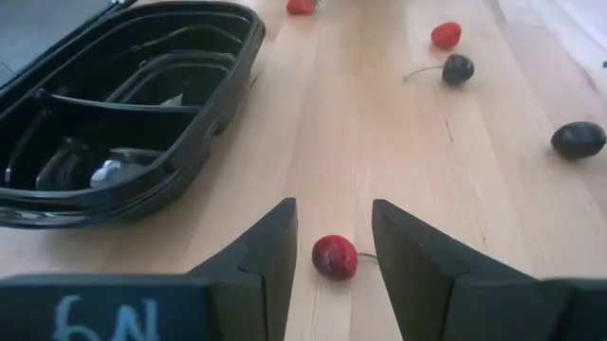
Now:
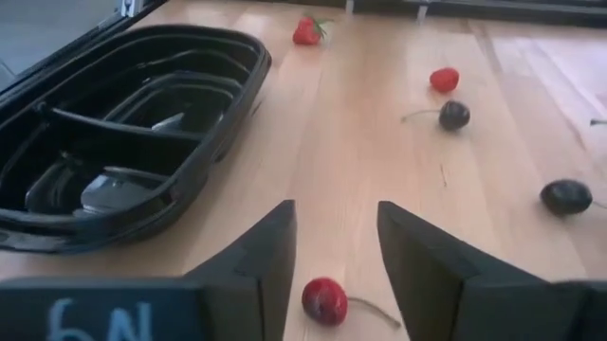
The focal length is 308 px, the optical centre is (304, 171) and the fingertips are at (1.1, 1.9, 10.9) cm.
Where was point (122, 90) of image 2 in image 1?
[120, 73]
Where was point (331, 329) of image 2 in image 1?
[342, 284]
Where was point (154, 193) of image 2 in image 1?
[154, 165]
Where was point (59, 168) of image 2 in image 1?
[65, 153]
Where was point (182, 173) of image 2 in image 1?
[180, 145]
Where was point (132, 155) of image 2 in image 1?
[135, 135]
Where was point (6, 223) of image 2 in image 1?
[16, 201]
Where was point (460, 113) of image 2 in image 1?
[463, 66]
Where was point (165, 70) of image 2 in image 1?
[160, 51]
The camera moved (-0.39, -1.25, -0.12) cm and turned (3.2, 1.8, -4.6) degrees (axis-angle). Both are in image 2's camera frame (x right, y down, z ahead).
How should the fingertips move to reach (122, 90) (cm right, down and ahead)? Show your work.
Same point in image 1: (120, 73)
Lens distortion: small
Without the rotation = (120, 73) rotated by (-3.2, -1.8, 4.6) degrees = (118, 75)
Shift in y = 75 - 90 = -15 px
Pixels from centre = 75 - 171 = -96 px
Depth = (focal length · move down - pixels from centre · move ahead) / shift = (308 · (-1.25) - (-96) · (-0.12)) / (-15) = (-385 - 11.52) / (-15) = -396.52 / (-15) = 26.4 cm
Right of the camera = (x - centre x) · depth / focal length = (122 - 304) · 26.4 / 308 = -15.6 cm
Down from the camera = (y - centre y) · depth / focal length = (90 - 171) · 26.4 / 308 = -6.9 cm
From the fingertips = (right, down, depth) - fingertips = (-15.6, -6.9, 26.4) - (1.1, 1.9, 10.9) = (-16.7, -8.8, 15.5) cm
Between the fingers? no
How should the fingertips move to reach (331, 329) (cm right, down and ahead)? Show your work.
Same point in image 1: (342, 284)
Lens distortion: small
Without the rotation = (342, 284) rotated by (-3.2, -1.8, 4.6) degrees = (323, 306)
Shift in y = 306 - 329 = -23 px
Pixels from centre = 306 - 171 = 135 px
Depth = (focal length · move down - pixels from centre · move ahead) / shift = (308 · (-1.25) - 135 · (-0.12)) / (-23) = (-385 - (-16.2)) / (-23) = -368.8 / (-23) = 16.0 cm
Right of the camera = (x - centre x) · depth / focal length = (331 - 304) · 16.0 / 308 = 1.4 cm
Down from the camera = (y - centre y) · depth / focal length = (329 - 171) · 16.0 / 308 = 8.2 cm
From the fingertips = (right, down, depth) - fingertips = (1.4, 8.2, 16.0) - (1.1, 1.9, 10.9) = (0.3, 6.3, 5.1) cm
Between the fingers? no
